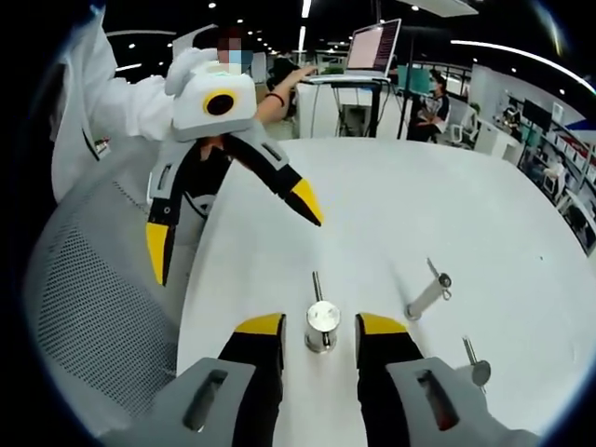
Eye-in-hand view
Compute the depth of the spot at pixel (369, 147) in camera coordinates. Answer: Somewhere near 446mm.
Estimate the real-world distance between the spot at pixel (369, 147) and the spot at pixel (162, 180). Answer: Around 447mm.
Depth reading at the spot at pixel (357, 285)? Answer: About 188mm.
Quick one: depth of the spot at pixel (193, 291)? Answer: Estimated at 181mm.
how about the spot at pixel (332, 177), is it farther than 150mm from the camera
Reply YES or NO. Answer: YES.
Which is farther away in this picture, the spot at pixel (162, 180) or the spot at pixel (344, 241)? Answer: The more distant is the spot at pixel (344, 241).
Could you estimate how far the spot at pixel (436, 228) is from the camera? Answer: Approximately 243mm.
